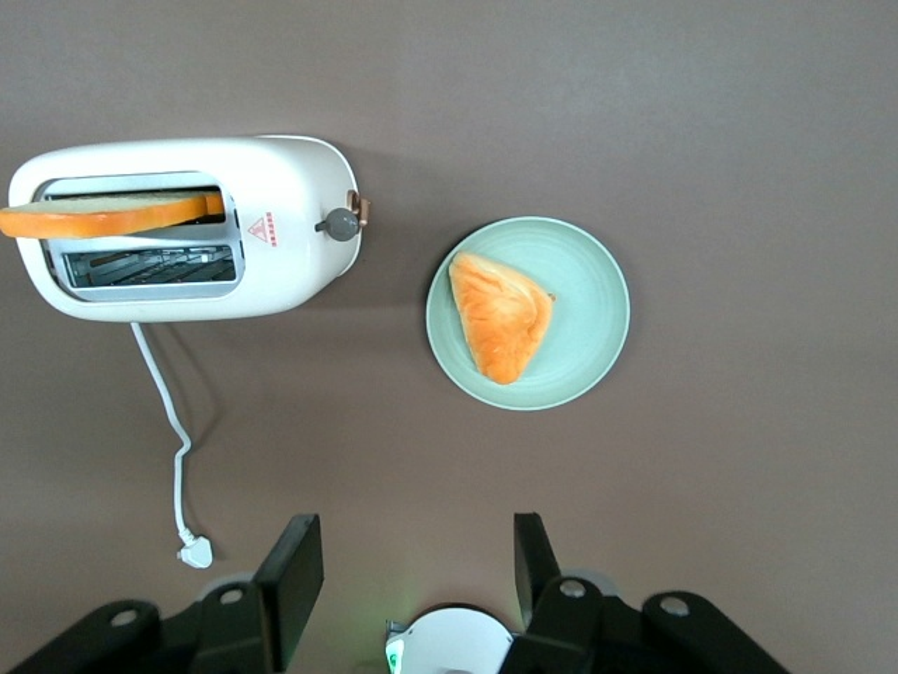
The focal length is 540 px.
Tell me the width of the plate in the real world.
20.3cm

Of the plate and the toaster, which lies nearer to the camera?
the toaster

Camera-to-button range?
39.6cm

